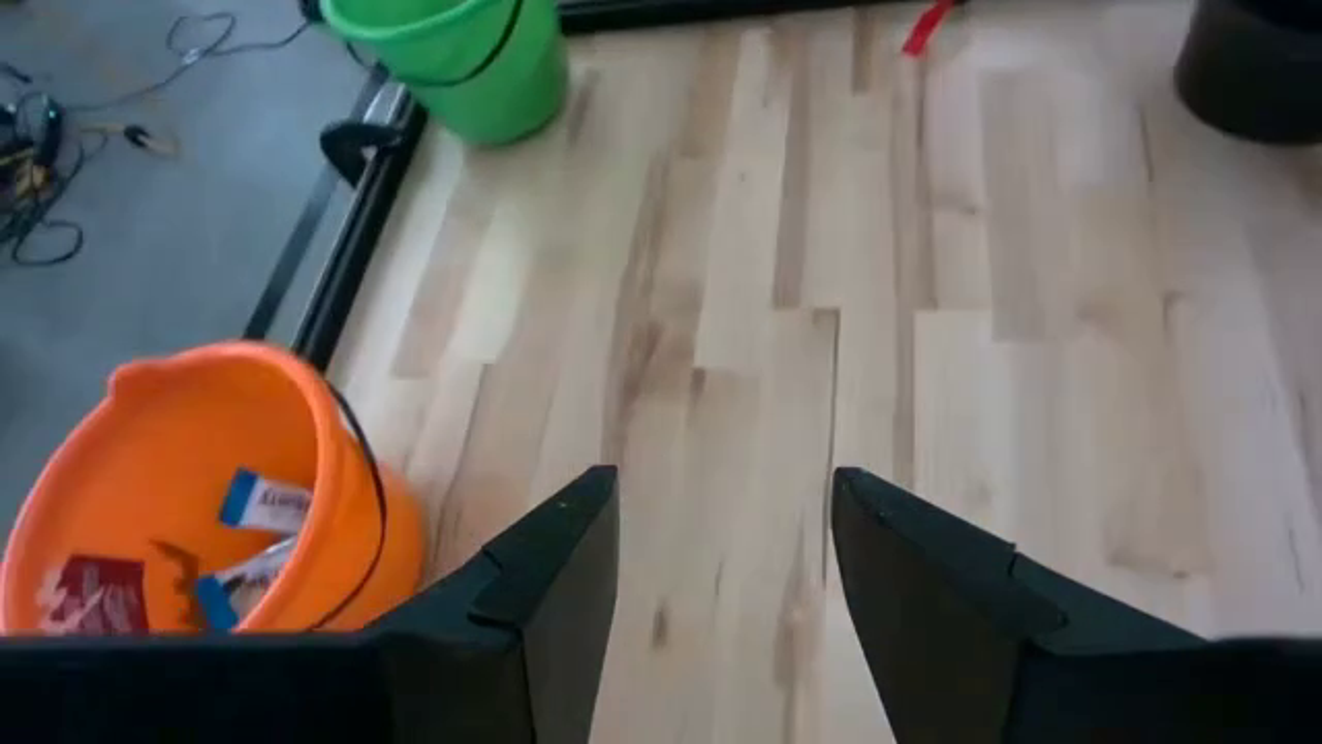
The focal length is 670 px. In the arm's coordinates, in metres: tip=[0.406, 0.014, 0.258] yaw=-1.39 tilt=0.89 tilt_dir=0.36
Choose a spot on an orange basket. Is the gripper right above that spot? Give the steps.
Orange basket: pixel (207, 497)
Spot straight below the gripper: (801, 674)
Gap right in the picture ≈ -0.320 m
Gap up in the picture ≈ 0.091 m
Picture right, in the arm's axes = (cos(yaw), sin(yaw)) = (cos(-1.39), sin(-1.39)) = (0.180, -0.984)
Picture up, in the arm's axes = (-sin(yaw), cos(yaw)) = (0.984, 0.180)
Move = gap right * picture right + gap up * picture up = -0.320 * (0.180, -0.984) + 0.091 * (0.984, 0.180) = (0.032, 0.331) m
Goal = tip + move = (0.406, 0.014) + (0.032, 0.331) = (0.438, 0.345) m
Distance to move = sqrt(0.032^2 + 0.331^2) = 0.333 m
Lined up (within 0.02 m)? 0.333 >= 0.02, so no
